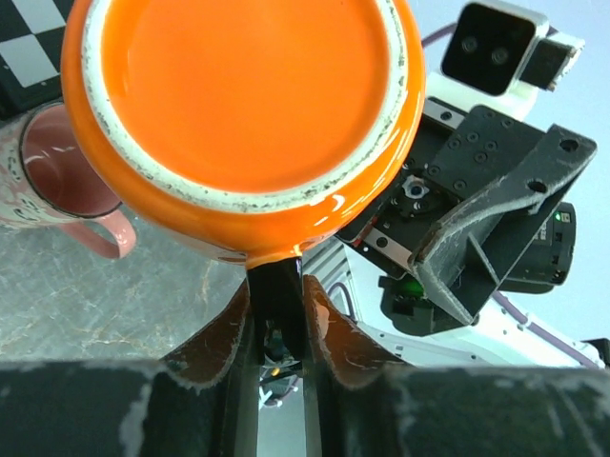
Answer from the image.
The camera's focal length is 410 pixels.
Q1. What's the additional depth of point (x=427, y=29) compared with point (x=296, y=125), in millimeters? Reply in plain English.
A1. The distance from the camera to point (x=427, y=29) exceeds that to point (x=296, y=125) by 542 millimetres.

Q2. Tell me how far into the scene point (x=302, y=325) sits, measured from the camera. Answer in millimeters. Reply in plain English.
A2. From the lens, point (x=302, y=325) is about 114 millimetres away.

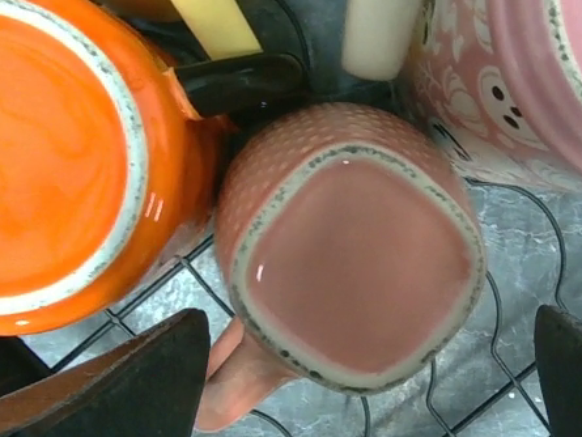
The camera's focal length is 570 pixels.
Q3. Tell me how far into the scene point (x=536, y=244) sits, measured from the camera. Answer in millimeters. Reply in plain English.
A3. From the lens, point (x=536, y=244) is about 245 millimetres away.

